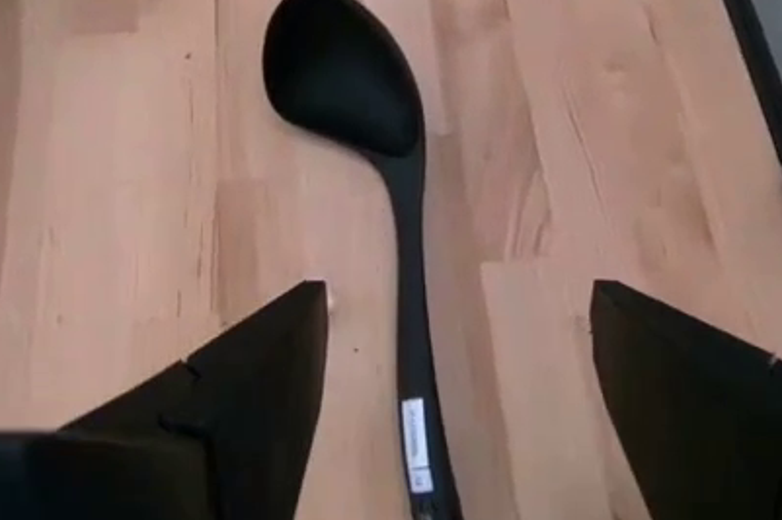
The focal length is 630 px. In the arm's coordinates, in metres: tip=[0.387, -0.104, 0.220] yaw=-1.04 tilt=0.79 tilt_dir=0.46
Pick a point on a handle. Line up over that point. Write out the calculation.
Handle: pixel (428, 460)
Going straight down, the gripper lands at: (397, 430)
Gap right in the picture: about 0.014 m
Gap up in the picture: about -0.014 m
Picture right, in the arm's axes = (cos(yaw), sin(yaw)) = (cos(-1.04), sin(-1.04)) = (0.506, -0.862)
Picture up, in the arm's axes = (-sin(yaw), cos(yaw)) = (0.862, 0.506)
Move = gap right * picture right + gap up * picture up = 0.014 * (0.506, -0.862) + (-0.014) * (0.862, 0.506) = (-0.005, -0.019) m
Goal = tip + move = (0.387, -0.104) + (-0.005, -0.019) = (0.382, -0.123) m
Distance to move = sqrt((-0.005)^2 + (-0.019)^2) = 0.01965 m
Lined up to begin with (within 0.02 m)? 0.01965 < 0.02, so yes
